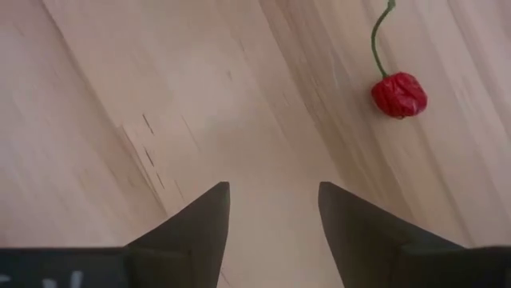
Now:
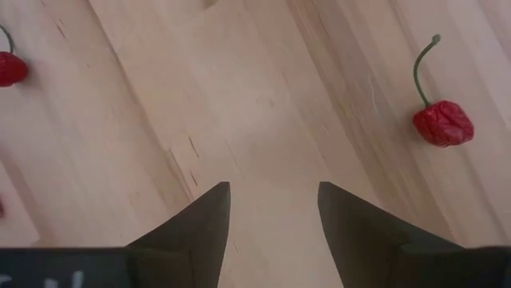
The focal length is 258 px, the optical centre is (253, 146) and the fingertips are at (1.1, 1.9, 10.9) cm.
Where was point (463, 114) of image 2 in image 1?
[418, 84]
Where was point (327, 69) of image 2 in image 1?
[286, 39]
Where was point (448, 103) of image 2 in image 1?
[404, 75]
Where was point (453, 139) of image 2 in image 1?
[408, 110]
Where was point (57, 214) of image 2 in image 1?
out of view
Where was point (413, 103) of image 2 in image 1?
[371, 75]
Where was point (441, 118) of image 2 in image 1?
[398, 89]
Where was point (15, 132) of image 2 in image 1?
out of view
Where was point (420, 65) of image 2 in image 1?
[378, 34]
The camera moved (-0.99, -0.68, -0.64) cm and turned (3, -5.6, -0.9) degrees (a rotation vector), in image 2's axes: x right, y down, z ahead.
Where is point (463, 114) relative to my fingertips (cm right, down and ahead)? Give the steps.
Same point in image 1: (418, 84)
Lens distortion: small
Without the rotation = (418, 84) rotated by (-3, 5.6, 0.9) degrees = (455, 97)
Shift in y = 97 - 114 = -17 px
Pixels from centre = 97 - 146 = -49 px
Depth = (focal length × move down - pixels from centre × move ahead) / shift = (258 × (-0.68) - (-49) × (-0.64)) / (-17) = (-175.44 - 31.36) / (-17) = -206.8 / (-17) = 12.2 cm
Right of the camera ≈ 10.1 cm
Down from the camera ≈ -1.5 cm
Offset = (right, down, depth) - fingertips = (10.1, -1.5, 12.2) - (1.1, 1.9, 10.9) = (9.0, -3.4, 1.3) cm
Is that point where the fingertips would close? no
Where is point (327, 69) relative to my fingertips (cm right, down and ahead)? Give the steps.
Same point in image 1: (286, 39)
Lens distortion: small
Without the rotation = (286, 39) rotated by (-3, 5.6, 0.9) degrees = (313, 54)
Shift in y = 54 - 69 = -15 px
Pixels from centre = 54 - 146 = -92 px
Depth = (focal length × move down - pixels from centre × move ahead) / shift = (258 × (-0.68) - (-92) × (-0.64)) / (-15) = (-175.44 - 58.88) / (-15) = -234.32 / (-15) = 15.6 cm
Right of the camera = (x - centre x) × depth / focal length = (327 - 253) × 15.6 / 258 = 4.5 cm
Down from the camera = (y - centre y) × depth / focal length = (69 - 146) × 15.6 / 258 = -4.7 cm
Offset = (right, down, depth) - fingertips = (4.5, -4.7, 15.6) - (1.1, 1.9, 10.9) = (3.4, -6.6, 4.7) cm
Is that point where the fingertips would close? no
